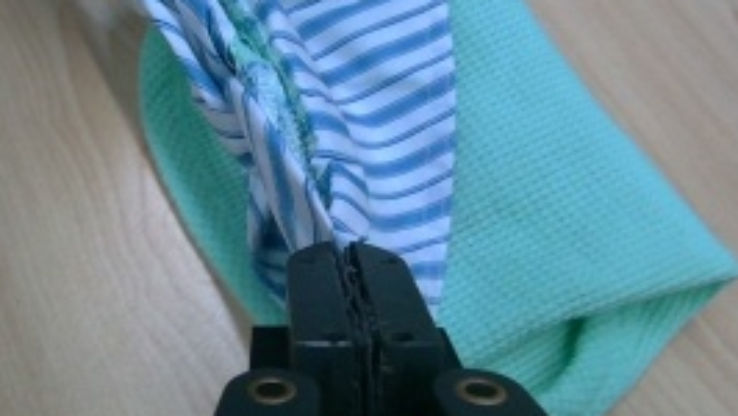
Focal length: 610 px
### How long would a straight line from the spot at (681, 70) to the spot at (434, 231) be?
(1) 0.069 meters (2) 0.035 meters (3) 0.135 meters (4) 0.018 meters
3

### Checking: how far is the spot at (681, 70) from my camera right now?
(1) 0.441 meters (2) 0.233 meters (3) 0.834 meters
2

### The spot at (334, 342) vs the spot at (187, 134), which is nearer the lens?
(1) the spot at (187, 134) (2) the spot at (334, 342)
2

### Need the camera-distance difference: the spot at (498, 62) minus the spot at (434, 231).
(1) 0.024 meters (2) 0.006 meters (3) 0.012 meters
1

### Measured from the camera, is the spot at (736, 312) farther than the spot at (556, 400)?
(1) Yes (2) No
1

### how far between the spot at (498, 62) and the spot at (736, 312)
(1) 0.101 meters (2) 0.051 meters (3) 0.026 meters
1

